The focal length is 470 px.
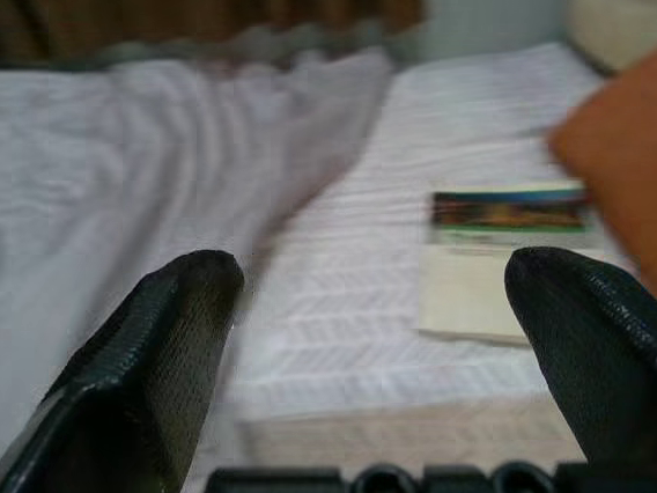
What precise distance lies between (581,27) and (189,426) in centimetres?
113.3

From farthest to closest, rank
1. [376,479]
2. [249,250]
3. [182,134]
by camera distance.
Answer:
1. [182,134]
2. [249,250]
3. [376,479]

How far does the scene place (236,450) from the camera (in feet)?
1.586

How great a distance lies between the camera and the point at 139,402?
62 millimetres

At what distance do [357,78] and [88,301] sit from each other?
0.743m

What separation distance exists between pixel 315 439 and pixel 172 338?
0.439m

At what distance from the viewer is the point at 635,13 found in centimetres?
76.4

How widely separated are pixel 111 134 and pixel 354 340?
70.3cm

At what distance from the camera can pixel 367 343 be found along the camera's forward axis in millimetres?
477

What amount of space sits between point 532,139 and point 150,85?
0.865m

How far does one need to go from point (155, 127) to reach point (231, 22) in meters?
0.316

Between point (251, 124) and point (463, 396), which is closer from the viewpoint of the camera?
point (463, 396)

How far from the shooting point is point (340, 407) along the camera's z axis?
45.0 cm

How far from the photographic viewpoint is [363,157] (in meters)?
0.789

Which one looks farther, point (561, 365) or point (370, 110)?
point (370, 110)

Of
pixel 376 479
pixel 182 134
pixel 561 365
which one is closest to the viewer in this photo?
pixel 376 479

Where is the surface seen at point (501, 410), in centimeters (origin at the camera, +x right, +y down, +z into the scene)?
(16.0, 15.1, 43.2)

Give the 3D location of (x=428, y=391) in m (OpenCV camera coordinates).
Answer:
(0.094, 0.136, 0.440)

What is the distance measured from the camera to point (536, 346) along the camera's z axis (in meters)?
0.093

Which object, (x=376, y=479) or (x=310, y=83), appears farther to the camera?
(x=310, y=83)

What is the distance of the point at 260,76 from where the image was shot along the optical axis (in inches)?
43.64

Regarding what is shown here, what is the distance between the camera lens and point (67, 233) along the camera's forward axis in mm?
596

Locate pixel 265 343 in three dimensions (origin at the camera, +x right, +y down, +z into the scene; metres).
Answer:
(-0.065, 0.100, 0.493)
